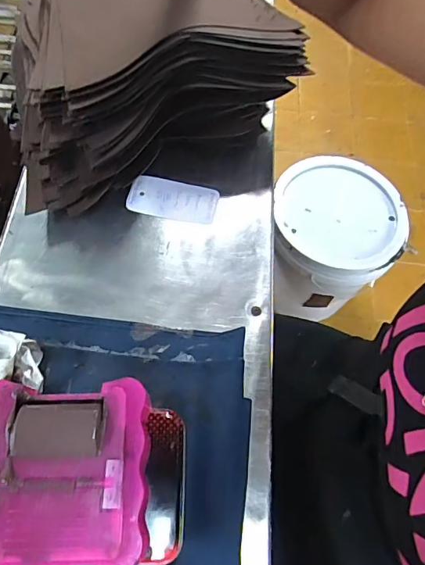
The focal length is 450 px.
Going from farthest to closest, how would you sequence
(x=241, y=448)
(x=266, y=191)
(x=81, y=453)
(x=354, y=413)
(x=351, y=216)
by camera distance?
(x=351, y=216), (x=266, y=191), (x=354, y=413), (x=241, y=448), (x=81, y=453)

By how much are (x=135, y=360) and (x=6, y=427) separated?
164mm

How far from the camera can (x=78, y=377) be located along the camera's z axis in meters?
0.42

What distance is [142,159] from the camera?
0.49 metres

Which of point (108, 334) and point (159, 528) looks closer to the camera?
point (159, 528)

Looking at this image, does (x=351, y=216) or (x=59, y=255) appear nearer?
(x=59, y=255)

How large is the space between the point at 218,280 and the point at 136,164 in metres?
0.16

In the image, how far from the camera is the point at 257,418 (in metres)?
0.42

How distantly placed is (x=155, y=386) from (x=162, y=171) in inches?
9.90

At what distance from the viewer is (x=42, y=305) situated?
1.489 feet

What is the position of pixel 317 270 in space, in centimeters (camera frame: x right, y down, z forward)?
(22.1, -2.6, 96.9)

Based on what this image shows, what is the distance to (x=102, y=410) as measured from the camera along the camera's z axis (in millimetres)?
292

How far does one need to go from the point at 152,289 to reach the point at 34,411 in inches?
8.14

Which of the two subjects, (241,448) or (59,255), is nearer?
(241,448)

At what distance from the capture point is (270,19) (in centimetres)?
49.8

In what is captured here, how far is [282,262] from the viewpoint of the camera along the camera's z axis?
108.6 centimetres

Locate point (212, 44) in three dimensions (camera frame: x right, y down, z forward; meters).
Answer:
(-0.001, -0.252, 0.468)

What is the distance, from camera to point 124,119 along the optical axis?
45.2cm

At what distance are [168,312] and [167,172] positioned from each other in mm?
175

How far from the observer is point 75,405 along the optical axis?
0.967 ft

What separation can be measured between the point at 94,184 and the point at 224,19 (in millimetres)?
224

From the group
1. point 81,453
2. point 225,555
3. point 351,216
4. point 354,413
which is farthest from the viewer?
point 351,216

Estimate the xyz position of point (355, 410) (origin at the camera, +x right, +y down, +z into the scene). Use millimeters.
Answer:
(138, 124, 451)
